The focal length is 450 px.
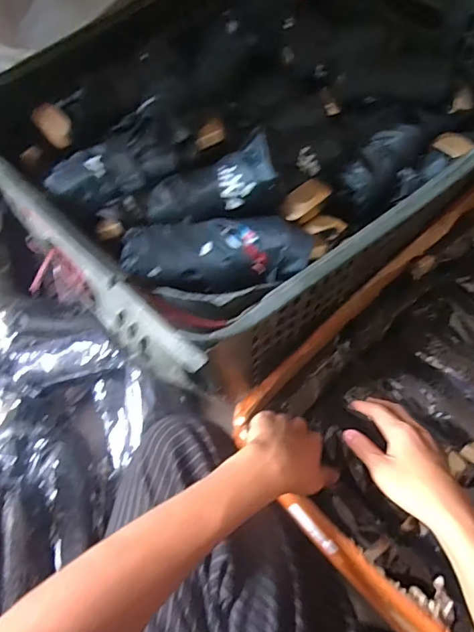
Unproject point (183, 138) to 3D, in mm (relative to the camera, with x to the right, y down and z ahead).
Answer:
(-46, -152, 387)

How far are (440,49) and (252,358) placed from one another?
437mm

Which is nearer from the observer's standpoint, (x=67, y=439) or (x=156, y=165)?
(x=156, y=165)

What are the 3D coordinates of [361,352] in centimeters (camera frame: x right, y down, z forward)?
(16.8, 4.9, 61.2)

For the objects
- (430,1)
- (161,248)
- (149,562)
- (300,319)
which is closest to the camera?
(149,562)

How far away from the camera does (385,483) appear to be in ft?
1.366

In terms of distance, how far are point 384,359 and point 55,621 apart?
46.7 centimetres

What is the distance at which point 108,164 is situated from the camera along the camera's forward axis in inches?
15.95

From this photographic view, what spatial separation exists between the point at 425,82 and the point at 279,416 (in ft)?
1.390

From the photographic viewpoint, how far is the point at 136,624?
29.8cm

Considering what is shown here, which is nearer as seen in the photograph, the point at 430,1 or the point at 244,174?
the point at 244,174

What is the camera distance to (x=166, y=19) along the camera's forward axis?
624 millimetres

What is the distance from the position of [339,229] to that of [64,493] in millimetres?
431

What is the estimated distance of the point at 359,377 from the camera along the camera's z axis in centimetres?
59.6

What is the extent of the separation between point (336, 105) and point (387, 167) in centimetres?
13.4

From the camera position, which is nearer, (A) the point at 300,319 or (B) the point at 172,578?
(B) the point at 172,578

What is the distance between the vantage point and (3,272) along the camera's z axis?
64.9cm

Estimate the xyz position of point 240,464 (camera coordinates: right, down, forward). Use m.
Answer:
(0.002, 0.122, 0.370)

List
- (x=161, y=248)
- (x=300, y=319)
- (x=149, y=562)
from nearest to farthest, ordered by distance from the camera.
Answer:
(x=149, y=562) < (x=161, y=248) < (x=300, y=319)

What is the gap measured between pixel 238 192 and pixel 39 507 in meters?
0.415

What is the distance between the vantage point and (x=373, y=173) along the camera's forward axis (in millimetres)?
441

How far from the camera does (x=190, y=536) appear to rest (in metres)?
0.325

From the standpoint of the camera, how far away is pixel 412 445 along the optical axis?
41.6cm
